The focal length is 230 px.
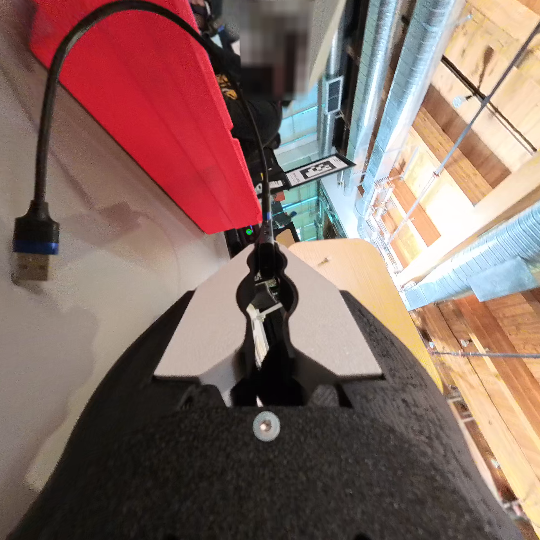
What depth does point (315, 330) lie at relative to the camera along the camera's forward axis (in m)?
0.08

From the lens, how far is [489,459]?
13.694 feet

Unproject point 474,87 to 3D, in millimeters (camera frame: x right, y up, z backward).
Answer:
(2338, 2078, -2586)

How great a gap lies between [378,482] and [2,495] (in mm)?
122

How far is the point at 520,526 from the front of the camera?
372.5cm

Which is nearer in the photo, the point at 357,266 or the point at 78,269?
the point at 78,269

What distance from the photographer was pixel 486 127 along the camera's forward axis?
8.620 ft

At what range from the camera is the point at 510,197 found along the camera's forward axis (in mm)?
2073

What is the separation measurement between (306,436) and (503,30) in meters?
3.48

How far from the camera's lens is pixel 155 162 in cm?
23.7

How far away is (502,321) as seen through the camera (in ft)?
10.84

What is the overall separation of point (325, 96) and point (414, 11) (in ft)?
8.35

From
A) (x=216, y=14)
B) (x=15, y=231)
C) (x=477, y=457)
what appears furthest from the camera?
(x=477, y=457)

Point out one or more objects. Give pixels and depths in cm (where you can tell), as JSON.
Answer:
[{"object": "cable", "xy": [49, 96]}, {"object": "blue band", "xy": [33, 245]}, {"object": "flat grey USB hub", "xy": [265, 264], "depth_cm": 12.8}]

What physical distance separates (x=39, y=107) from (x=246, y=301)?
182mm

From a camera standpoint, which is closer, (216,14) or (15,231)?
(15,231)

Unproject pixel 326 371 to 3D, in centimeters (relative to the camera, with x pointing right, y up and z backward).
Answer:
(1.6, -2.9, -6.5)

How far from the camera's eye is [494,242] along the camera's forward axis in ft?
6.73
